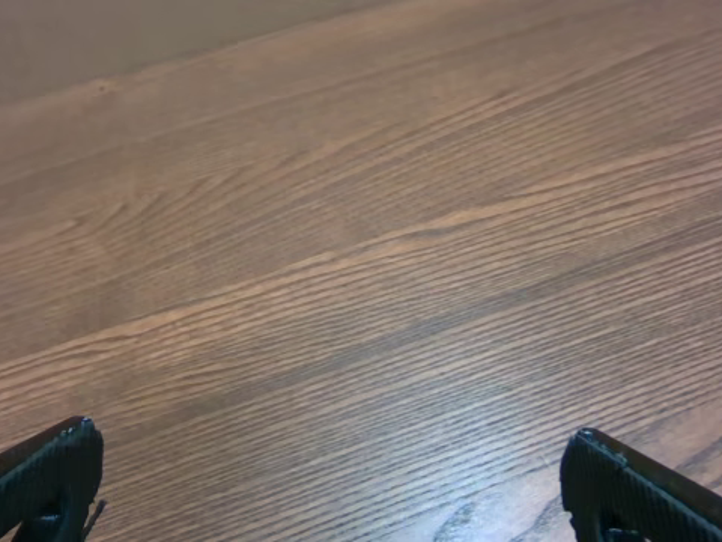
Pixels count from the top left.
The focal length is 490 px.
Q1. Pick the nearer of the point at (486,60) and the point at (715,402).
A1. The point at (715,402) is the nearer one.

Q2. Depth reading at the point at (182,487) (mm)? No need to be exact.
A2. Roughly 219 millimeters from the viewpoint.

Q3. Let me know how far beyond the point at (104,515) the point at (658,202) sits along the viewing direction. Measure in mm. No need to be exact.
A3. That's about 103 millimeters.

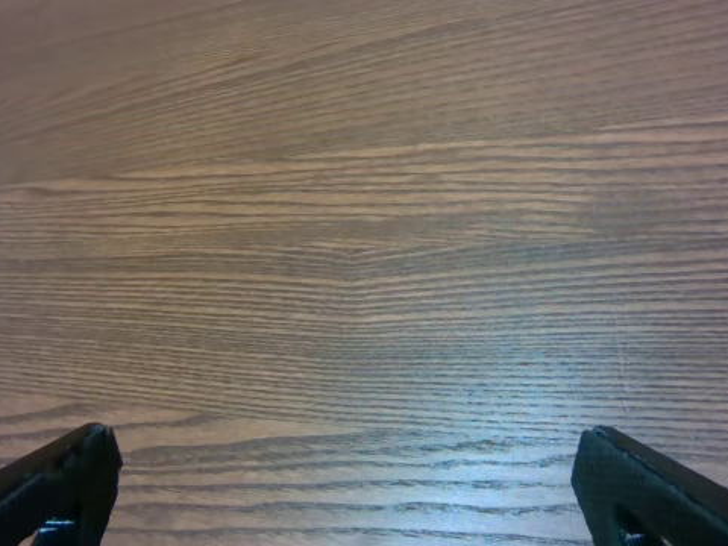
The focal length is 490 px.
Q4. Pick the nearer of the point at (17,99) and the point at (634,188).
A4. The point at (634,188) is the nearer one.

Q5. Depth reading at the point at (241,178) (mm)? No need to be exact.
A5. Roughly 310 millimeters from the viewpoint.

Q6. Let me know how far beyond the point at (483,476) the point at (583,205) sits along the viewing direction. Measure in mm. No need to be exact.
A6. That's about 53 millimeters.

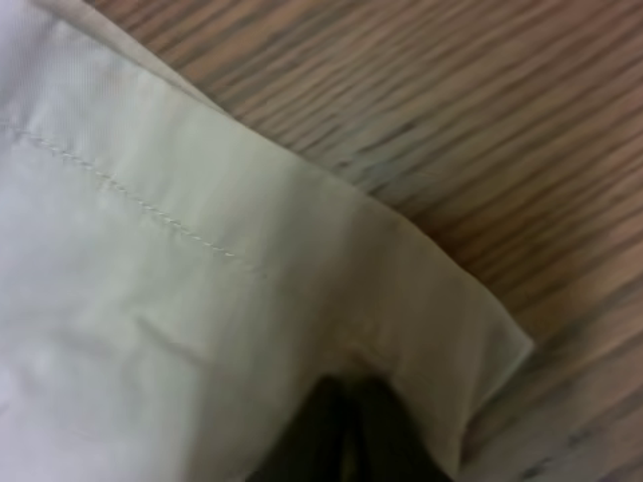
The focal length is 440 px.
Q7. Depth reading at the point at (275,409) (mm)? No need to be exact.
A7. Roughly 96 millimeters from the viewpoint.

Q8. Let me know how far beyond the point at (328,422) the point at (241,405) sits along the viewing direction. Measure in mm. No need to be exact.
A8. That's about 25 millimeters.

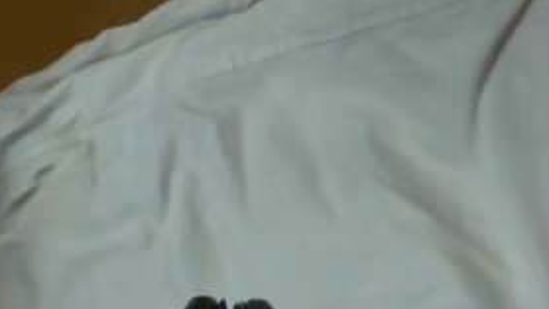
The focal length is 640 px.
Q9. Depth reading at the point at (439,172) (mm)? No need to be exact.
A9. Roughly 306 millimeters from the viewpoint.

Q10. Let me know how far beyond the point at (510,124) the point at (174,304) sits along the viewing direction. Measure in mm. No need to be exact.
A10. That's about 64 millimeters.

